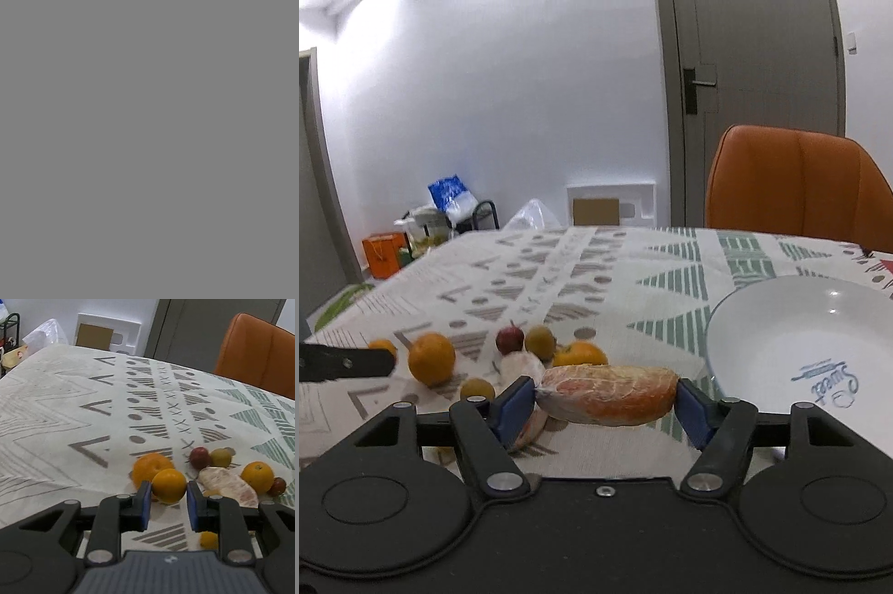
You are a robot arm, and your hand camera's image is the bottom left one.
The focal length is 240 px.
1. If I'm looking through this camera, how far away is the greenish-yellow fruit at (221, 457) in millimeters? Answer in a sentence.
The camera is 264 mm from the greenish-yellow fruit at (221, 457).
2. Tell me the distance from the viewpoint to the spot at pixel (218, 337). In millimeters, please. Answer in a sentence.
That's 1552 mm.
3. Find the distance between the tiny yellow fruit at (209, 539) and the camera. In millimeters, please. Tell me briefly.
Roughly 188 mm.
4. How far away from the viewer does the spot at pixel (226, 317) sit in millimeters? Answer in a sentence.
The depth is 1448 mm.
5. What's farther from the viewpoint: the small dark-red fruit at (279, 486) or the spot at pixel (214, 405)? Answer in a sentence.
The spot at pixel (214, 405) lies farther out.
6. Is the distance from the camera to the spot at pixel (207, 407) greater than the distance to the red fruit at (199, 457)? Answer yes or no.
Yes.
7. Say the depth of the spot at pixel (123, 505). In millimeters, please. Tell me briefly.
Close to 104 mm.
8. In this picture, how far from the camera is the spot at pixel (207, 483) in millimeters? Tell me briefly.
Roughly 248 mm from the viewpoint.
